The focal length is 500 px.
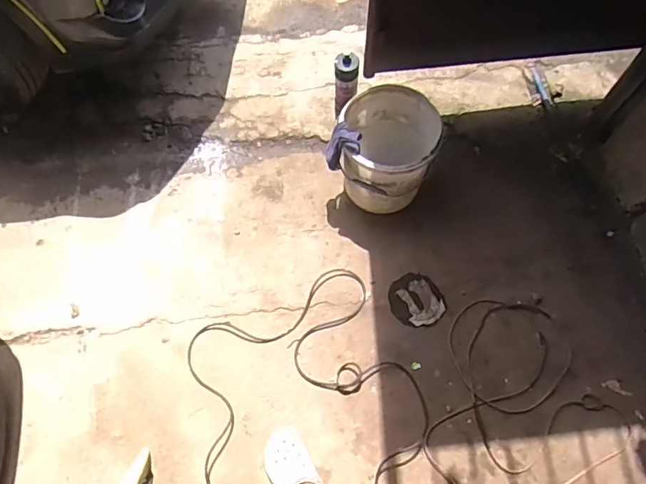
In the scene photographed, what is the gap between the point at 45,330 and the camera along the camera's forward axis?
1.519 meters

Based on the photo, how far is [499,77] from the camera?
185.4 centimetres

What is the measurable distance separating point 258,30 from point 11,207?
3.615 ft

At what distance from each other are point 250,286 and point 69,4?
0.957m

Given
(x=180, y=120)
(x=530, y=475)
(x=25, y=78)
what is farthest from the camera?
(x=180, y=120)

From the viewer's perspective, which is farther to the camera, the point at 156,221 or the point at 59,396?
the point at 156,221

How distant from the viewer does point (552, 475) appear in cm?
132.8

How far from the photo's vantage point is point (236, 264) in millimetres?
1577

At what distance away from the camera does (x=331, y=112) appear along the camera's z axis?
1805 mm

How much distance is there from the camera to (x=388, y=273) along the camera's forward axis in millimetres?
1556

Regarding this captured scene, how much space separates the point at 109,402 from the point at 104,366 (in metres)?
0.107

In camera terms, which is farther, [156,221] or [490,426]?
[156,221]

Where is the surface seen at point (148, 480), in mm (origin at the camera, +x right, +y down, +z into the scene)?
(-237, 324, 674)

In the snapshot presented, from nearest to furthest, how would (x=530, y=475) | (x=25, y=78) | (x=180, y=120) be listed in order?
1. (x=530, y=475)
2. (x=25, y=78)
3. (x=180, y=120)

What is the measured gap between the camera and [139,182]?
171.8cm

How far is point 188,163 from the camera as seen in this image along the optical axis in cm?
176.6

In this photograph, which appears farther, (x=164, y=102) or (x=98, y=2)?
(x=164, y=102)

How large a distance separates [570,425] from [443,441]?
0.361m

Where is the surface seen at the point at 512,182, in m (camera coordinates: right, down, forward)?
(0.645, -0.204, 1.697)

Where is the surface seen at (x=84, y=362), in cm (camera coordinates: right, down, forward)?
(-70.7, 35.8, 146.9)

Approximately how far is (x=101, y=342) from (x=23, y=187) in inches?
26.08

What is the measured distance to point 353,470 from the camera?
4.414 ft

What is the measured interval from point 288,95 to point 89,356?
1116mm
